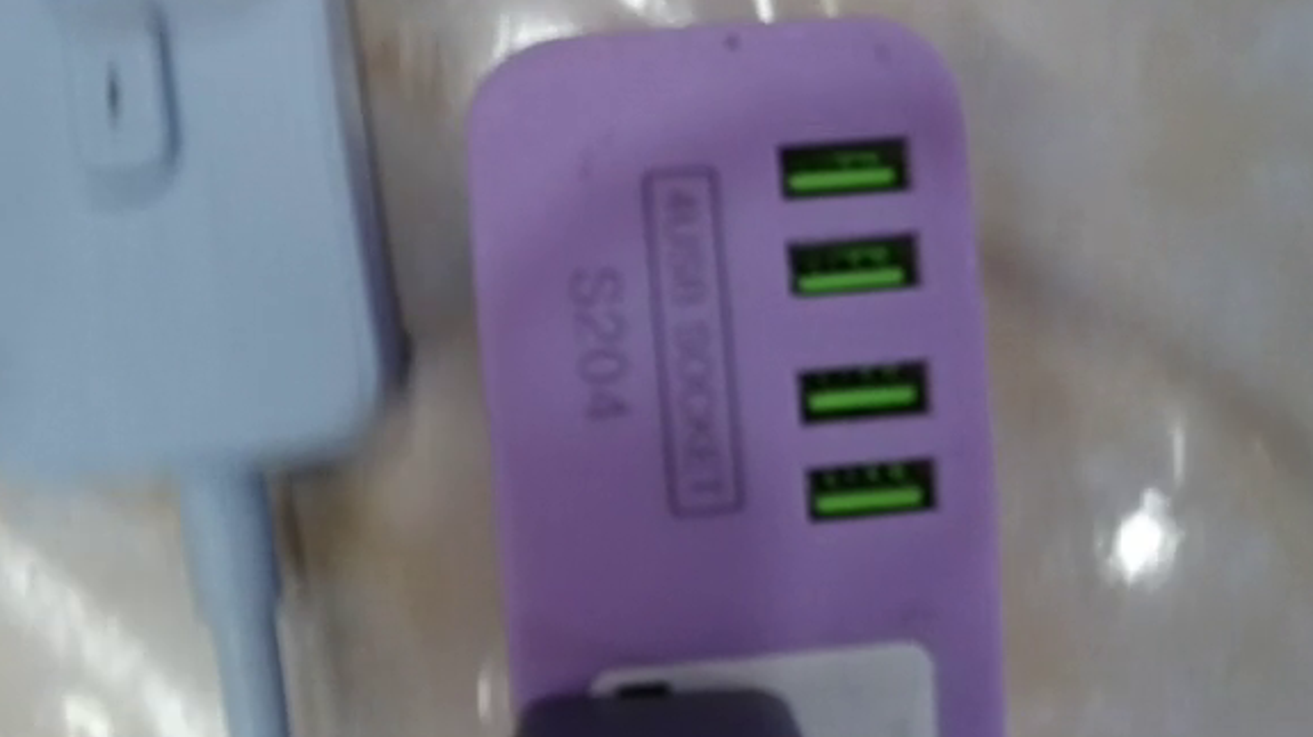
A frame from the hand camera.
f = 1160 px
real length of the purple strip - 3.2 cm
